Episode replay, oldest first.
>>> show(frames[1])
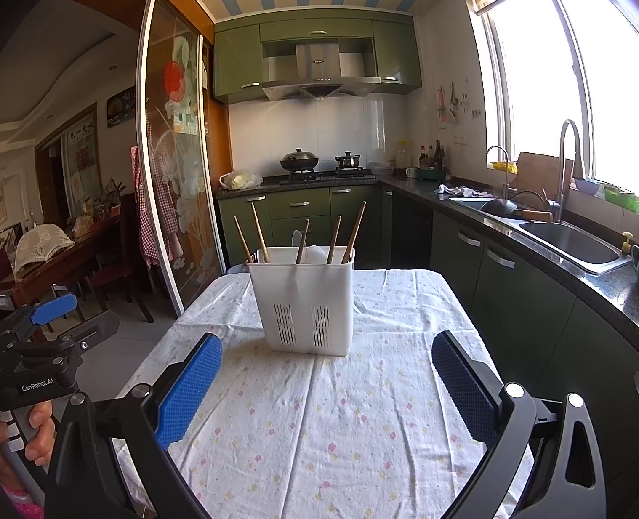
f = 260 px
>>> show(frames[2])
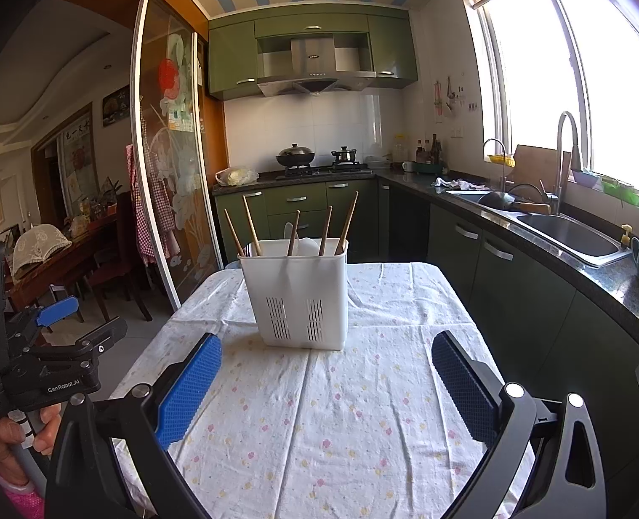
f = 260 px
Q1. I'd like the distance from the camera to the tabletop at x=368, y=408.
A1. The estimated depth of the tabletop at x=368, y=408 from the camera is 278 mm.

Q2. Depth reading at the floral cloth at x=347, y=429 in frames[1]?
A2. The camera sees the floral cloth at x=347, y=429 in frames[1] at a depth of 262 mm.

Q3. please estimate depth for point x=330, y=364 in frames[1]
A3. Measured from the camera, point x=330, y=364 in frames[1] is 370 mm away.

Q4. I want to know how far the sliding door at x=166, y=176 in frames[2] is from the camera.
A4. The estimated depth of the sliding door at x=166, y=176 in frames[2] from the camera is 1214 mm.

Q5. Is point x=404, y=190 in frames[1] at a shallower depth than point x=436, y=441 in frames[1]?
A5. no

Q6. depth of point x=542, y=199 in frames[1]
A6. Point x=542, y=199 in frames[1] sits 797 mm from the camera.

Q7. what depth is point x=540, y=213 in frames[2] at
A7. The depth of point x=540, y=213 in frames[2] is 669 mm.

